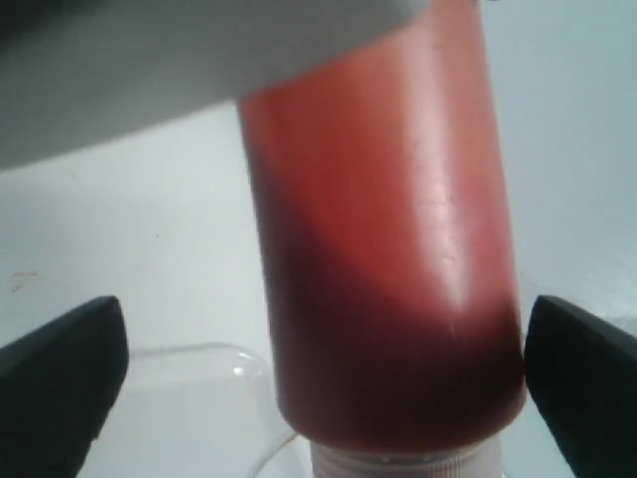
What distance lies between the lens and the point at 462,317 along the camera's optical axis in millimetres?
88

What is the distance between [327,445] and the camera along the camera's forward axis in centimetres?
10.2

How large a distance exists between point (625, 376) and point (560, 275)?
0.263 meters

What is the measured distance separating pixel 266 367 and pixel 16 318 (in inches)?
6.53

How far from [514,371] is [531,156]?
26.8 centimetres

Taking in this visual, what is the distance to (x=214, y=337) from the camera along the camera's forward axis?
1.184 ft

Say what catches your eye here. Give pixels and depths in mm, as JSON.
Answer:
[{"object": "bottle", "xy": [383, 249], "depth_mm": 92}, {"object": "white cap", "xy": [398, 462], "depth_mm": 97}]

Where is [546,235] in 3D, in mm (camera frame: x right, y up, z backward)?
(150, -10, -323)

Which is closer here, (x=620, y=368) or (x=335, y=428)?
(x=620, y=368)

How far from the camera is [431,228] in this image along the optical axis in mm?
93

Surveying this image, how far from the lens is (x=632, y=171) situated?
0.288 metres

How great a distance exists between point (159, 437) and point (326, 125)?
10.31 inches

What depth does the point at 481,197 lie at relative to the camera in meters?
0.091

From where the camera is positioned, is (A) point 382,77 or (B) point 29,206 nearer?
(A) point 382,77

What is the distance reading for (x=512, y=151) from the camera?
13.48 inches

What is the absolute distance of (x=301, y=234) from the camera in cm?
9.9

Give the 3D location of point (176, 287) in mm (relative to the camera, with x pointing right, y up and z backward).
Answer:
(-108, -52, -377)

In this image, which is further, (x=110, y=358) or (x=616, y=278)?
(x=616, y=278)
